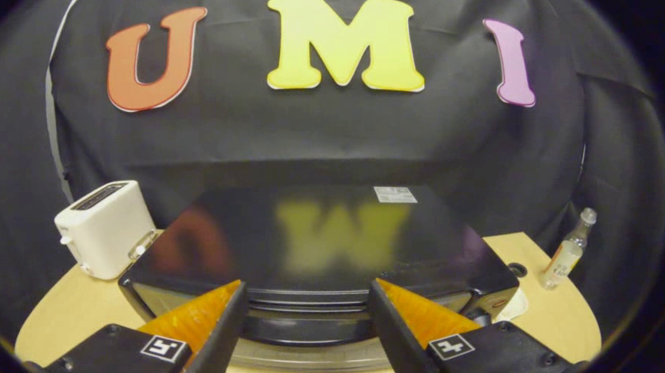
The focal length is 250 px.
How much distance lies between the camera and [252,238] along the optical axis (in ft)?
0.683

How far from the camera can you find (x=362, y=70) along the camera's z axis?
19.00 inches

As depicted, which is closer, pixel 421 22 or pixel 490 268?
pixel 490 268

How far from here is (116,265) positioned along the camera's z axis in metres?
0.322

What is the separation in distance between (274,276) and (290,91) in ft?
1.480

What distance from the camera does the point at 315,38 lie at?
45.3 centimetres

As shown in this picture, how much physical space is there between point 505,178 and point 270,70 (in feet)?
2.262

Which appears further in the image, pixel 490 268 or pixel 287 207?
pixel 287 207

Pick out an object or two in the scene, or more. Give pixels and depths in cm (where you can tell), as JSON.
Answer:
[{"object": "small clear bottle", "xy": [567, 251]}, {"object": "white two-slot toaster", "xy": [106, 228], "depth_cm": 31.1}, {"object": "black toaster oven", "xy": [310, 232], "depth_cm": 22.2}, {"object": "light wooden table", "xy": [567, 316]}]

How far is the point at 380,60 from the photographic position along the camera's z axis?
47.6cm

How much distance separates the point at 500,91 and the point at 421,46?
24.7cm

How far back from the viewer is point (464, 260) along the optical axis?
0.176 meters

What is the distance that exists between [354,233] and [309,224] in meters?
0.046

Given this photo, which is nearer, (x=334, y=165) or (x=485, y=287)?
(x=485, y=287)

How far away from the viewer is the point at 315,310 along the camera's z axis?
0.449ft

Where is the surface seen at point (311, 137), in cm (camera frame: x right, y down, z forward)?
(-4.3, -12.1, 52.1)

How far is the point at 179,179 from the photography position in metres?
0.519

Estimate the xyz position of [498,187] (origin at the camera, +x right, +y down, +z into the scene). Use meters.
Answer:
(0.477, 0.000, 0.588)
